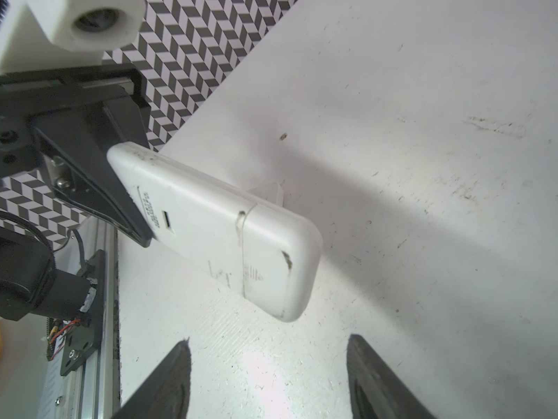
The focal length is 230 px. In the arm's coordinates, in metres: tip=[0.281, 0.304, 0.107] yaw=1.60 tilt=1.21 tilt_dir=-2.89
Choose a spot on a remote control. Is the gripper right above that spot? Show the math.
Remote control: at (220, 235)
Where the gripper would land: (329, 380)
Offset right in the picture ≈ -0.004 m
Offset up in the picture ≈ 0.042 m
Picture right, in the arm's axes = (cos(yaw), sin(yaw)) = (cos(1.60), sin(1.60)) = (-0.029, 1.000)
Picture up, in the arm's axes = (-sin(yaw), cos(yaw)) = (-1.000, -0.029)
Move = offset right × picture right + offset up × picture up = -0.004 × (-0.029, 1.000) + 0.042 × (-1.000, -0.029) = (-0.042, -0.005) m
Target = tip + move = (0.281, 0.304) + (-0.042, -0.005) = (0.239, 0.299) m
Distance to move = √((-0.042)² + (-0.005)²) = 0.042 m
Lined up (within 0.02 m)? 0.042 ≥ 0.02, so no
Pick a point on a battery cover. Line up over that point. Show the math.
Battery cover: at (279, 261)
Where the gripper would land: (329, 380)
Offset right in the picture ≈ 0.022 m (measured parallel to the ground, though from here the point appears left of the landing spot)
Offset up in the picture ≈ 0.025 m
Picture right, in the arm's axes = (cos(yaw), sin(yaw)) = (cos(1.60), sin(1.60)) = (-0.029, 1.000)
Picture up, in the arm's axes = (-sin(yaw), cos(yaw)) = (-1.000, -0.029)
Move = offset right × picture right + offset up × picture up = 0.022 × (-0.029, 1.000) + 0.025 × (-1.000, -0.029) = (-0.026, 0.021) m
Target = tip + move = (0.281, 0.304) + (-0.026, 0.021) = (0.255, 0.325) m
Distance to move = √((-0.026)² + 0.021²) = 0.033 m
Lined up before the move (within 0.02 m)? 0.033 ≥ 0.02, so no
